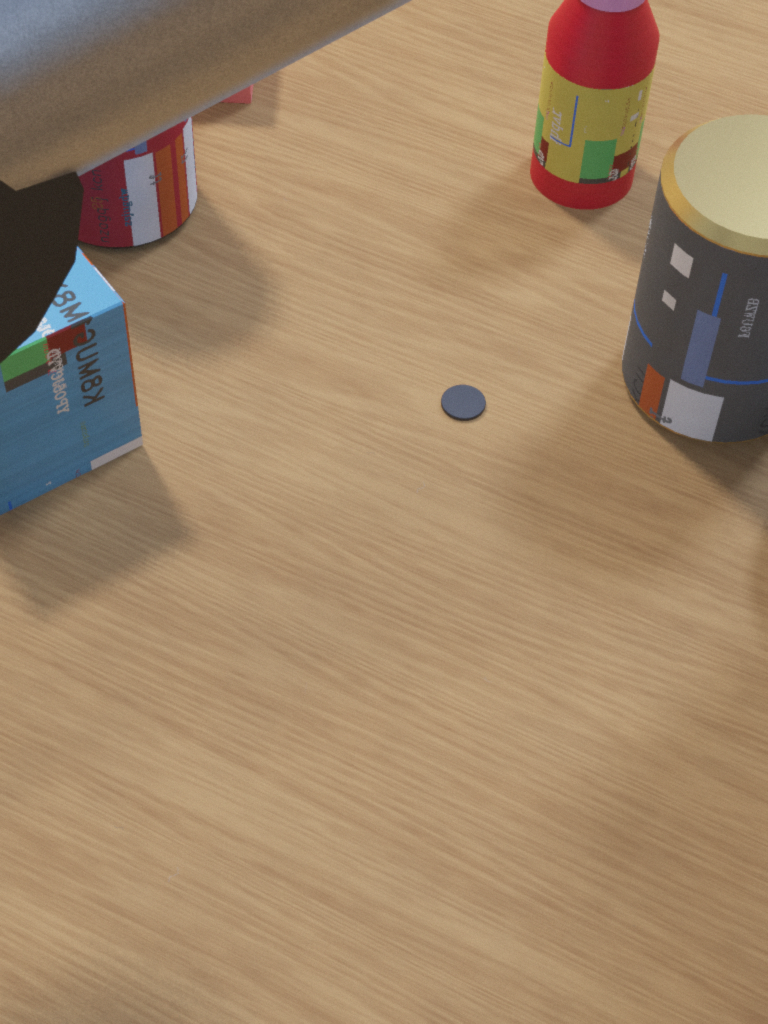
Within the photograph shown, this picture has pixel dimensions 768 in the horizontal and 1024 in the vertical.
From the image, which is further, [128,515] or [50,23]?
[128,515]

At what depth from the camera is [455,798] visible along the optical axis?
0.590 m

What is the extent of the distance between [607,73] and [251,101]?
18.1cm

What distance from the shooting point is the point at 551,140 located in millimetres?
747

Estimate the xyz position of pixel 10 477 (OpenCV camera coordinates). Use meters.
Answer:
(-0.138, -0.013, 0.644)

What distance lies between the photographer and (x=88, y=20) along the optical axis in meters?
0.348

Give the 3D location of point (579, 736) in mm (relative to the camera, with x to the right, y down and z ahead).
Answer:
(68, 78, 606)

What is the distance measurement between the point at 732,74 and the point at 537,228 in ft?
0.481

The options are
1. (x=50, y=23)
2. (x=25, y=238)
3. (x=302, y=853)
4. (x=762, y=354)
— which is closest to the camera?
(x=50, y=23)

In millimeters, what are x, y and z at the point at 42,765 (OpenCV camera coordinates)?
(-116, 86, 593)

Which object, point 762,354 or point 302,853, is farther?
point 762,354

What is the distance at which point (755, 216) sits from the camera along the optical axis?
1.996ft

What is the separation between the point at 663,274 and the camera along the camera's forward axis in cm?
63.8

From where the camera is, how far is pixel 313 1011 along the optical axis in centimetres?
54.4

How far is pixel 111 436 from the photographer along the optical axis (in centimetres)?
66.3

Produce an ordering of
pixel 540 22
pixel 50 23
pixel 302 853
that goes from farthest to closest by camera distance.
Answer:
pixel 540 22 > pixel 302 853 > pixel 50 23

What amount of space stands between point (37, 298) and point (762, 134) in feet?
1.076

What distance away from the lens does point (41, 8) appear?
1.140ft

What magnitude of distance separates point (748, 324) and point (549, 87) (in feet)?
0.532

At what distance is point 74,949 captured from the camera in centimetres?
55.4

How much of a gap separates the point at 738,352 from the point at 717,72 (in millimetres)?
241

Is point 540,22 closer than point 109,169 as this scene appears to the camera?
No

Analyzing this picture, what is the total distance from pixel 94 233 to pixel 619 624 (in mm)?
279
